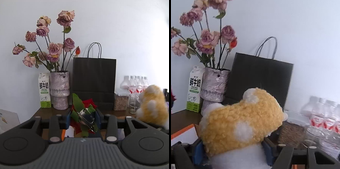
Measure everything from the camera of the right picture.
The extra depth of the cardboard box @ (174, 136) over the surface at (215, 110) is 0.198 m.
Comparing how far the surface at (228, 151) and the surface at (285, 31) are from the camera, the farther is the surface at (285, 31).
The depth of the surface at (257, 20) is 0.660 m.
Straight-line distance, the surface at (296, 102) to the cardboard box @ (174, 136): 0.525 m.
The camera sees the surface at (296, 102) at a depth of 0.642 m.
